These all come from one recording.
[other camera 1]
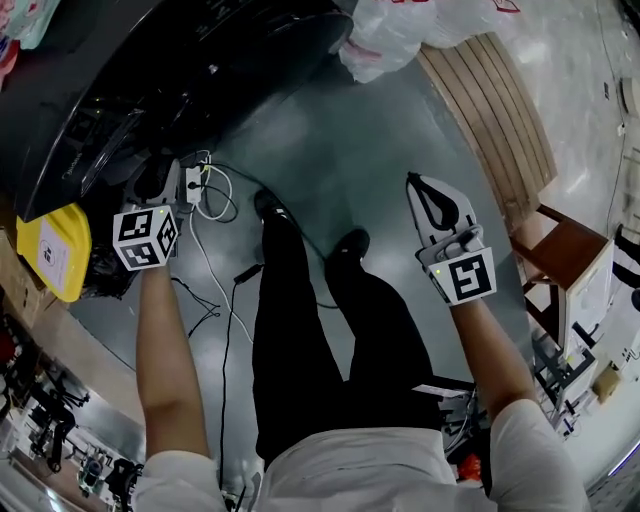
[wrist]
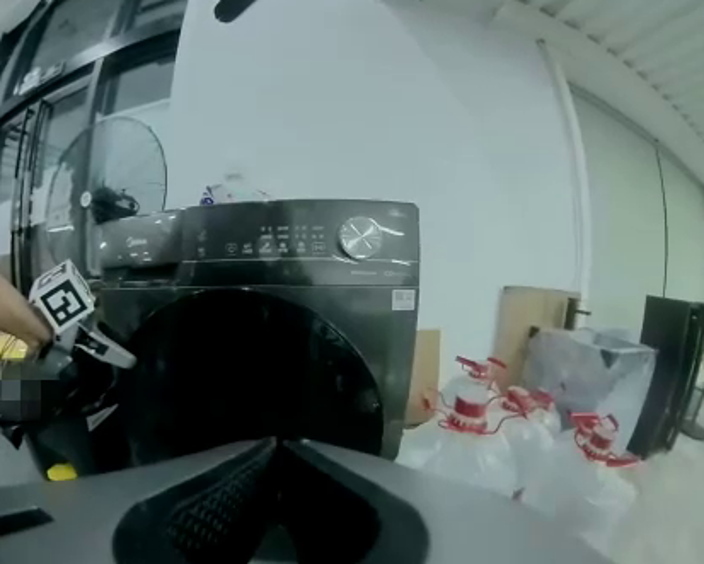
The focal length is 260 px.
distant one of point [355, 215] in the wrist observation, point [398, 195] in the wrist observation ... point [398, 195] in the wrist observation
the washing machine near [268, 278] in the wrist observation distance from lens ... 14.9 inches
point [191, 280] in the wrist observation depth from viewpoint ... 14.3 inches
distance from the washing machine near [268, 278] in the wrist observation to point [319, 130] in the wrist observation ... 43.2 inches
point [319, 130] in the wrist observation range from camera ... 46.8 inches
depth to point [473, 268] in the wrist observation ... 52.6 inches
